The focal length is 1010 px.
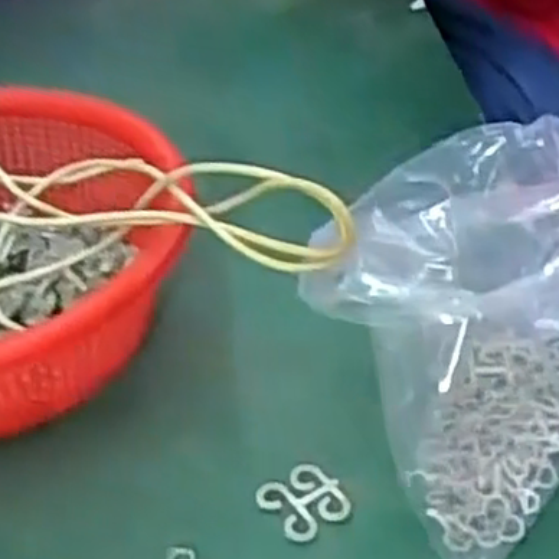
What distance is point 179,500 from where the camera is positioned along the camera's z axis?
471mm

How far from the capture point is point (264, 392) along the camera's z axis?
0.52 m

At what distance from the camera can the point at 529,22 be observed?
1.02m

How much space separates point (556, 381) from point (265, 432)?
0.15 m

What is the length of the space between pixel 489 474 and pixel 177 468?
147 mm

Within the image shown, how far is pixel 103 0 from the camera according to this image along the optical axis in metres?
0.86

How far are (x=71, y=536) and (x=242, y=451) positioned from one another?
0.09m

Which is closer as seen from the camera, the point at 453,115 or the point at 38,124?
the point at 38,124

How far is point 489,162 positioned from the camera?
48.7cm

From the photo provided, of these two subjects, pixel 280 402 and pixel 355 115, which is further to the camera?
pixel 355 115

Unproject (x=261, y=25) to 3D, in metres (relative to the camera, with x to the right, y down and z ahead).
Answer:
(-0.014, -0.201, 0.808)

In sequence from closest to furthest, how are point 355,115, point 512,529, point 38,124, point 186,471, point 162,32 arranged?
point 512,529
point 186,471
point 38,124
point 355,115
point 162,32

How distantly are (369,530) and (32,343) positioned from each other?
0.17 meters

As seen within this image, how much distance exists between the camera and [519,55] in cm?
106.0

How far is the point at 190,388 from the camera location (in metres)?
0.53

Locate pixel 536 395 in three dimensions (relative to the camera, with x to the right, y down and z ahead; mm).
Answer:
(128, 58, 496)

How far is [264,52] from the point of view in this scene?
31.13 inches

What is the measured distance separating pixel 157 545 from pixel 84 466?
5.9cm

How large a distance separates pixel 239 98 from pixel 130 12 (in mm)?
150

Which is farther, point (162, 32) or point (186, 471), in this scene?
point (162, 32)

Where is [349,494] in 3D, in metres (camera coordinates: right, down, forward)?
(0.032, 0.099, 0.462)

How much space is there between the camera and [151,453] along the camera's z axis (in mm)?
495

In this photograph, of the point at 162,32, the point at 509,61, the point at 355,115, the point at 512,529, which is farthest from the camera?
the point at 509,61
